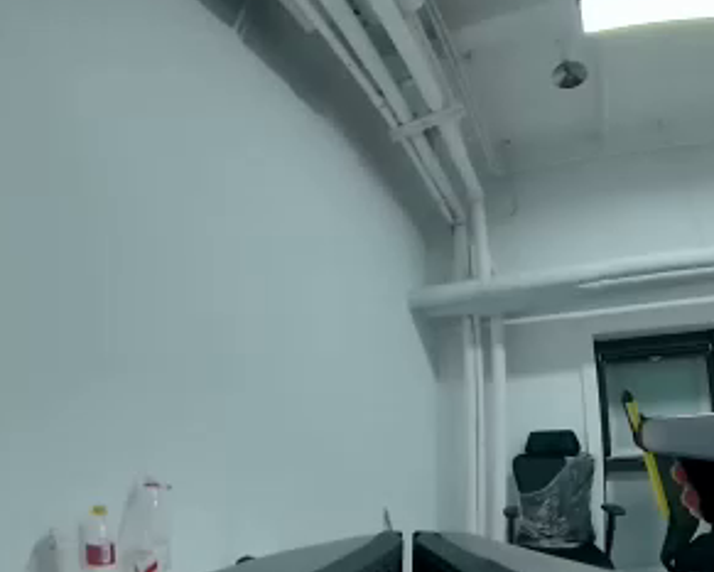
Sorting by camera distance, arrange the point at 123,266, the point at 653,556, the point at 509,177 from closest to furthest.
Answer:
the point at 123,266 → the point at 653,556 → the point at 509,177

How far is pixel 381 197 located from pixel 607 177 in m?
1.757

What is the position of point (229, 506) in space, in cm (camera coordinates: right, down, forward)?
(-41.2, 66.1, 99.4)

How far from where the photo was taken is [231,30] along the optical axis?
1388 millimetres

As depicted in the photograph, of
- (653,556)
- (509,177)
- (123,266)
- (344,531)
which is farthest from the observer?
(509,177)

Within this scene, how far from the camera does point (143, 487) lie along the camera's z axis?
0.762 m

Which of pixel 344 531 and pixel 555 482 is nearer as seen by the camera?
pixel 344 531

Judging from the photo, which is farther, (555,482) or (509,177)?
(509,177)

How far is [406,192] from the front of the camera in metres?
2.740

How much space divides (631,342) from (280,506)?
2.500 m

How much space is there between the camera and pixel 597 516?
5.649 ft

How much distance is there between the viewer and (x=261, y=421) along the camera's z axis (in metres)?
1.195

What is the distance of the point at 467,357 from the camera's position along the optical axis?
94.91 inches

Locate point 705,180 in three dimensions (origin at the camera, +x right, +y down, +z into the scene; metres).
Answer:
(2.572, -0.927, 2.090)

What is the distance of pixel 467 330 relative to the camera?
2475 millimetres

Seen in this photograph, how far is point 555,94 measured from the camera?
2.291 metres

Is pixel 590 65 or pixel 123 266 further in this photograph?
pixel 590 65

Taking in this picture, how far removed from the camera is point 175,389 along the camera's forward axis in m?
0.965

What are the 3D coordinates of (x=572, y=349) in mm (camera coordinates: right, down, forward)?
(1481, 407, 2247)

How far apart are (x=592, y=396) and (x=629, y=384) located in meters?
0.391

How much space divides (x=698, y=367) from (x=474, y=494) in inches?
75.02

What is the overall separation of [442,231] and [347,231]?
1267 mm

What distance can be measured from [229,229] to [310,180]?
0.586 meters
